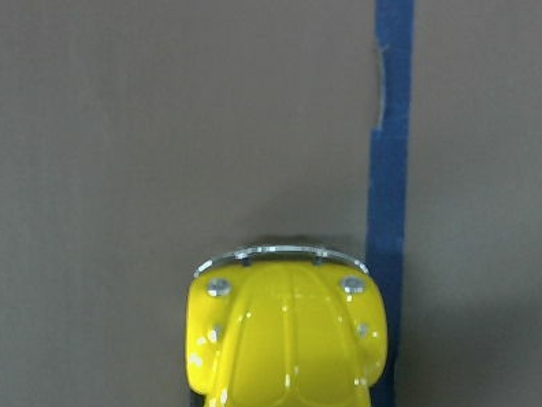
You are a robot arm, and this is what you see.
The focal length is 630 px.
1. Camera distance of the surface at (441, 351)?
171 millimetres
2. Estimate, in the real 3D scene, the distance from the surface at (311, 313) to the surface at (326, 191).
38 millimetres
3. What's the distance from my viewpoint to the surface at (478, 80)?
169 millimetres
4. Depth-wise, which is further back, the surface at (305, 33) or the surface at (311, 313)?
The surface at (305, 33)
